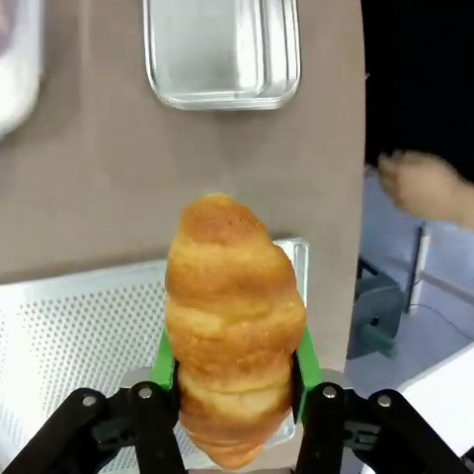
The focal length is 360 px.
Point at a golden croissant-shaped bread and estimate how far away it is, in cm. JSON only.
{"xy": [234, 306], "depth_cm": 10.6}
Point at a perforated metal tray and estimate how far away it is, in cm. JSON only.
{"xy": [20, 345], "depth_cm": 30.2}
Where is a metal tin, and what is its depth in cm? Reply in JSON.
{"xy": [219, 54], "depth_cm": 30.2}
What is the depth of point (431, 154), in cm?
43.6
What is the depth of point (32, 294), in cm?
29.5
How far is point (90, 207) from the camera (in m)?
0.30
